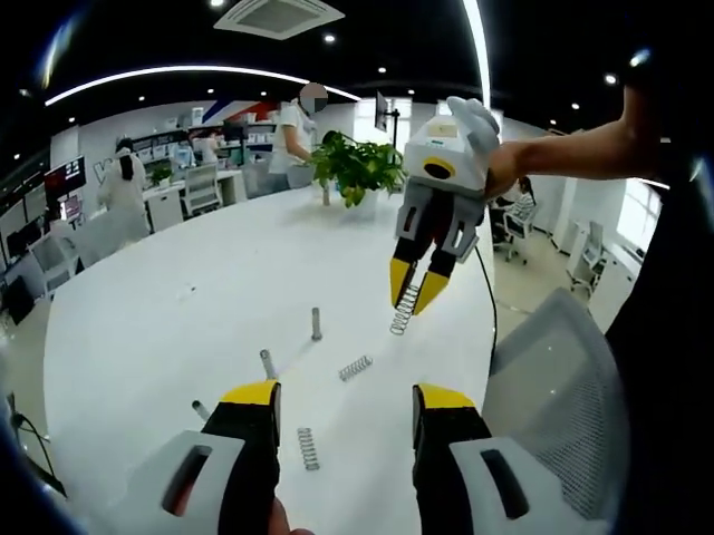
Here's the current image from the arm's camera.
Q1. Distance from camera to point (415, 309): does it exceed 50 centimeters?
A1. no

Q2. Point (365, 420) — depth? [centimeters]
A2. 24.4 centimeters

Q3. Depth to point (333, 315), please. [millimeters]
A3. 408 millimeters

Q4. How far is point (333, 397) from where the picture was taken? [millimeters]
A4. 271 millimeters

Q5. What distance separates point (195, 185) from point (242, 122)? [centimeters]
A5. 168.4 centimeters

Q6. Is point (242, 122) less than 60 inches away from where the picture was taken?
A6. no

